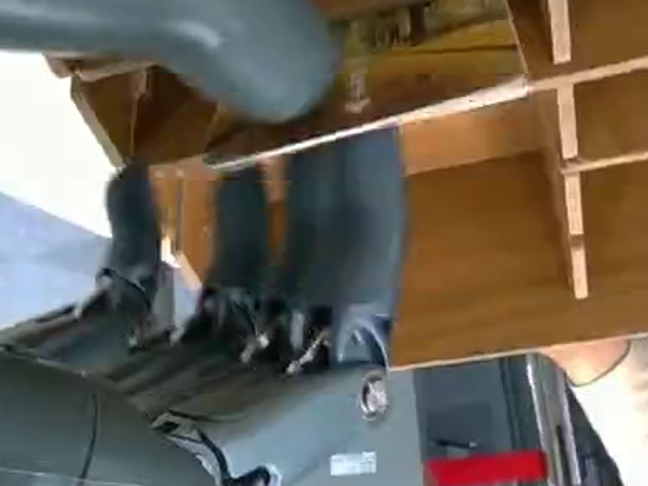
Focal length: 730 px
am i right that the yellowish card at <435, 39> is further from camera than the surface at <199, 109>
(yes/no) no
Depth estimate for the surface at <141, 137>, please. 171 mm
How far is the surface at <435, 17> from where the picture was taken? 127 mm
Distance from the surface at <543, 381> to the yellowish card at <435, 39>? 1208 mm
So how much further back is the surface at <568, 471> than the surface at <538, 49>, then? 998 mm
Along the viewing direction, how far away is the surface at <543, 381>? 1245 mm
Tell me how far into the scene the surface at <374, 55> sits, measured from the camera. 126 mm
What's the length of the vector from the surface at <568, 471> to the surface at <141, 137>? 1133 mm
